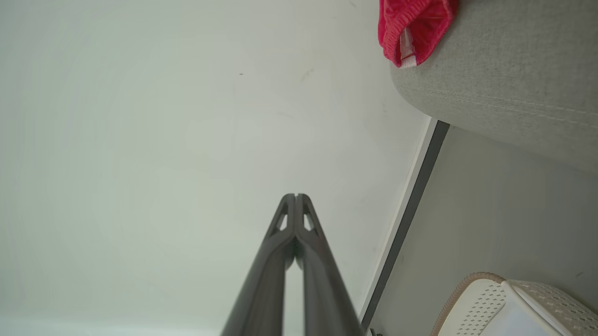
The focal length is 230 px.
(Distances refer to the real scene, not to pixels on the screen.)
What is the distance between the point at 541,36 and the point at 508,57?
2.7cm

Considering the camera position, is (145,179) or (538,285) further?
(145,179)

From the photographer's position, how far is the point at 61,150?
0.611 m

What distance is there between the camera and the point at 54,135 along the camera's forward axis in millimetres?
592

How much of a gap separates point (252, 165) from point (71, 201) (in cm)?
57.8

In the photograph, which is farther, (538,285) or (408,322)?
(408,322)

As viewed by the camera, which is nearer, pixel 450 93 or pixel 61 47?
pixel 450 93

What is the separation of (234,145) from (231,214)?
0.231 meters

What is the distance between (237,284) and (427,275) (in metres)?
0.660

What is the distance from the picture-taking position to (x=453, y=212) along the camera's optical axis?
63.2cm

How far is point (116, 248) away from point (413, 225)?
3.406 feet

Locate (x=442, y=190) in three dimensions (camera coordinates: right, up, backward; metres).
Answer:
(0.436, -0.011, -0.681)

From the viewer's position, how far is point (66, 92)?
21.69 inches

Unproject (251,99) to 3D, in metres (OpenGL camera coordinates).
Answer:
(-0.122, 0.225, -0.589)

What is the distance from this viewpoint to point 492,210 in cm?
51.4

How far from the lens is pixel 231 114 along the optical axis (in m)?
0.602

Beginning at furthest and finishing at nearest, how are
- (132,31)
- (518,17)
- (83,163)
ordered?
(83,163) > (132,31) > (518,17)

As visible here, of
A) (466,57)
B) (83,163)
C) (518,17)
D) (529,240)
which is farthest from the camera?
(83,163)

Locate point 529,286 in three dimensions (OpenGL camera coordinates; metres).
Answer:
(0.355, -0.154, -0.329)

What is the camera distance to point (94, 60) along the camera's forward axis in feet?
1.732

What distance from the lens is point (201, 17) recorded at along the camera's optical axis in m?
0.506

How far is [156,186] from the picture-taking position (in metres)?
0.678

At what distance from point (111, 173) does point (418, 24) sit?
80.2cm
